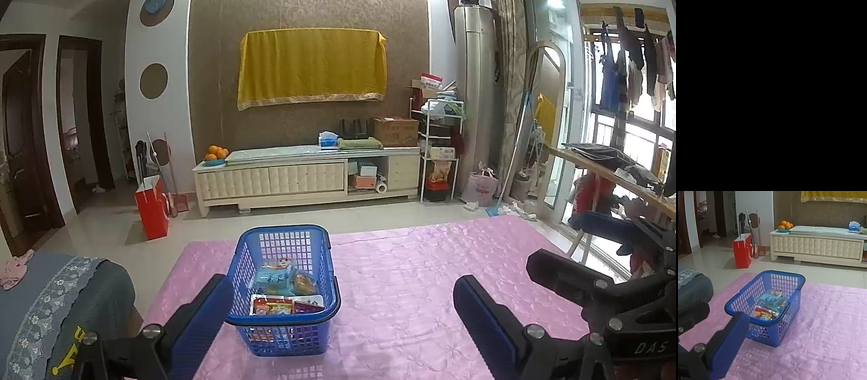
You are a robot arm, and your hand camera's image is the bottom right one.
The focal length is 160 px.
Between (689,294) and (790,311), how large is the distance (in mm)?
671

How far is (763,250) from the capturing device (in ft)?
7.959

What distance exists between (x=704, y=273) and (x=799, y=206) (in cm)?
158.2

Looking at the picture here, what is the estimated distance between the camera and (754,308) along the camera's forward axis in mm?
582

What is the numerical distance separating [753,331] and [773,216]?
6.899 feet

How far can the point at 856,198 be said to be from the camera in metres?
1.515

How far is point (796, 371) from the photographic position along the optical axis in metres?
0.387

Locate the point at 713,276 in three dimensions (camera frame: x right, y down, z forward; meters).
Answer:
(-0.770, -0.098, 1.972)

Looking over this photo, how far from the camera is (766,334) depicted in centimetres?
43.4

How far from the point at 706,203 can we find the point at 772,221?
2629mm

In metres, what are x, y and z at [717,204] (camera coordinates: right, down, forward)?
(-1.490, -1.880, 3.460)

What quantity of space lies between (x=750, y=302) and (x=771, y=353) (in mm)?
199

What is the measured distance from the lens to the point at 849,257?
5.504 feet

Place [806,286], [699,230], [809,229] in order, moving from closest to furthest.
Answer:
[806,286] < [809,229] < [699,230]

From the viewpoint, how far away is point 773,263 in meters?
2.068

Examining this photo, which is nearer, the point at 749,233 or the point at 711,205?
the point at 749,233

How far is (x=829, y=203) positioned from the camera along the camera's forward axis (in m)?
1.771

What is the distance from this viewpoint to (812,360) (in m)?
0.408

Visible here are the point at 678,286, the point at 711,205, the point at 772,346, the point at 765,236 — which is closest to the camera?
the point at 772,346

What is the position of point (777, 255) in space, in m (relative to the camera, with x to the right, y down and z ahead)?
(0.067, -0.407, 2.214)

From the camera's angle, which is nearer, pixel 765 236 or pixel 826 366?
pixel 826 366

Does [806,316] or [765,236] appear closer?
[806,316]

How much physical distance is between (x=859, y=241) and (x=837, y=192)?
0.687 metres
